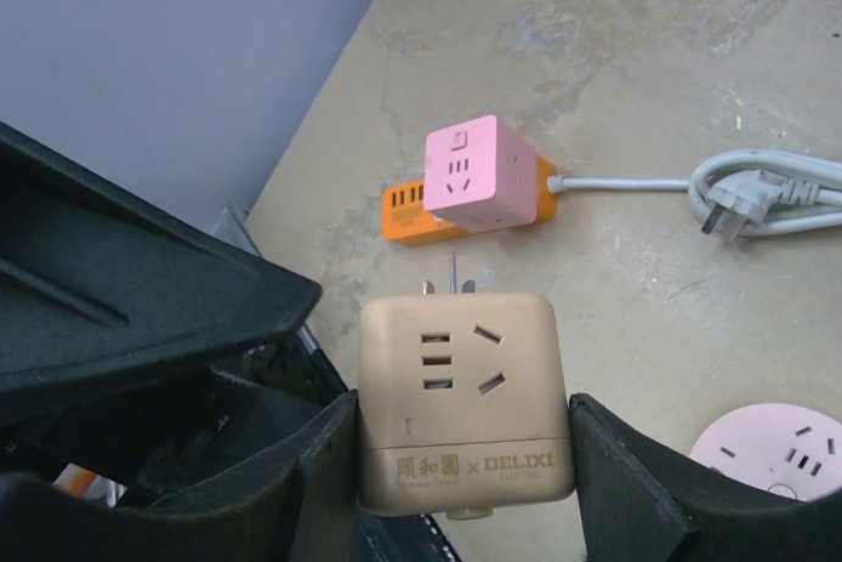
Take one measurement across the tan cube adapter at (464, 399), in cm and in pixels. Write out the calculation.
Real span ~ 5.7 cm
Edges: (462, 294), (468, 510)
Apparent span = sqrt((468 - 462)**2 + (510 - 294)**2) = 216 px
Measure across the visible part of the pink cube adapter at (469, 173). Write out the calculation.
Real span ~ 8.1 cm
Edges: (425, 173), (538, 173)
Apparent span = 538 - 425 = 113 px
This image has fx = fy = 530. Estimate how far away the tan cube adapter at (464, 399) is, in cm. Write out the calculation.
Distance = focal length * real span / apparent span = 530 * 5.7 / 216 = 14.0 cm
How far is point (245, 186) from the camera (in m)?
0.66
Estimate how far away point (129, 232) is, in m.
0.11
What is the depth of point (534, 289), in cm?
41.4
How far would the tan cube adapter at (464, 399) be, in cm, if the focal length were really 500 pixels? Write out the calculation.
Distance = focal length * real span / apparent span = 500 * 5.7 / 216 = 13.2 cm
